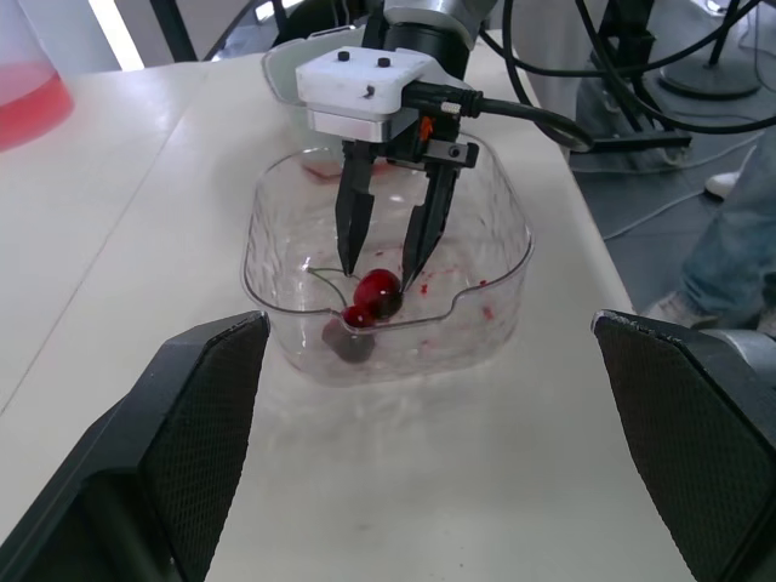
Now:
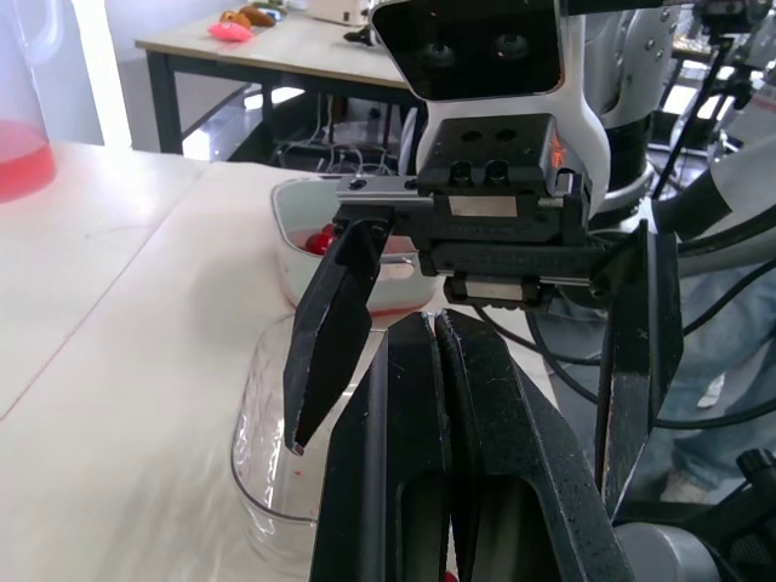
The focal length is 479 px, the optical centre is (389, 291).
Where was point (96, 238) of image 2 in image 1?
[120, 149]
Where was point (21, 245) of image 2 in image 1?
[57, 169]
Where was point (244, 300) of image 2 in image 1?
[261, 172]
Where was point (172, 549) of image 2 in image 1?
hidden
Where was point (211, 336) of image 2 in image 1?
[234, 208]
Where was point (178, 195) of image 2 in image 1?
[189, 97]
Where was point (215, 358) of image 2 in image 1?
[239, 224]
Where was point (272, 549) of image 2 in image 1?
[307, 363]
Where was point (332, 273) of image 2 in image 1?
moved
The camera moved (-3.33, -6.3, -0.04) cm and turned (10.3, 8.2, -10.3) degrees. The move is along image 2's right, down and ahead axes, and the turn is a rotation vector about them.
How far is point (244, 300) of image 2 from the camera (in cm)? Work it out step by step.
Same point in image 1: (261, 172)
Lens distortion: small
With the camera's turn undone = (261, 172) rotated by (-10.3, -8.2, 10.3) degrees = (206, 230)
Shift in y = 230 - 300 = -70 px
Pixels from centre = 230 - 291 = -61 px
Depth = (focal length * move down - pixels from centre * move ahead) / shift = (479 * (-6.3) - (-61) * (-0.04)) / (-70) = (-3017.7 - 2.44) / (-70) = -3020.14 / (-70) = 43.1 cm
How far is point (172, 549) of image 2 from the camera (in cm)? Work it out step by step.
Same point in image 1: hidden, so can't triangulate
Depth ~ 25.3 cm
